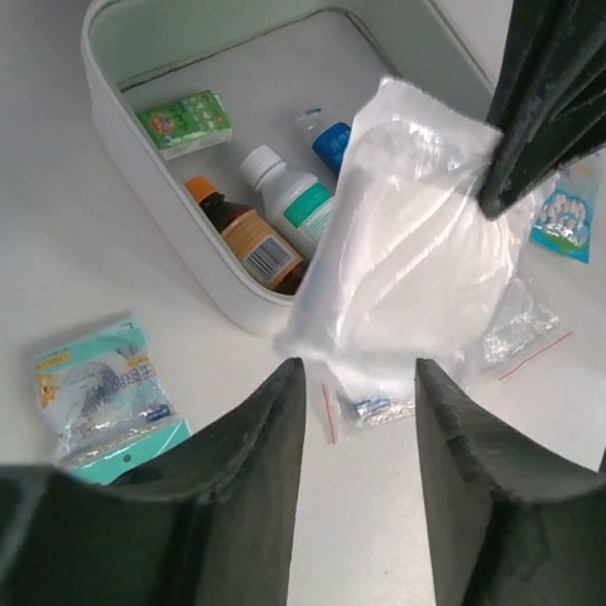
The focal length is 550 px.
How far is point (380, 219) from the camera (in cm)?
16.5
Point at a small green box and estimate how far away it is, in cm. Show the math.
Location: (186, 125)
Edges: (178, 101), (194, 150)
Apparent size = sqrt((194 - 178)^2 + (150 - 101)^2) = 52 px
True size: about 3.5 cm
Depth = focal length * true size / apparent size = 550 * 3.5 / 52 = 37.0 cm
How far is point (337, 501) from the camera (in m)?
0.369
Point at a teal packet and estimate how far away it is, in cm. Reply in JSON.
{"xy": [111, 415], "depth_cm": 32.3}
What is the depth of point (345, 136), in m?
0.400
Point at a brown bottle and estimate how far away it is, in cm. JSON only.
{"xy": [267, 255], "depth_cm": 34.5}
